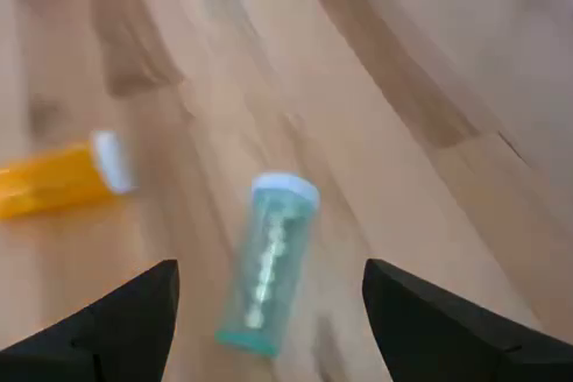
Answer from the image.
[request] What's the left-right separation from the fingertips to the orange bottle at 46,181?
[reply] 9.0 centimetres to the left
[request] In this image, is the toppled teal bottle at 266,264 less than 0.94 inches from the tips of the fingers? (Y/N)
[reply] N
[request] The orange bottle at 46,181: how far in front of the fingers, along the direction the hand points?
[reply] Approximately 5.2 centimetres
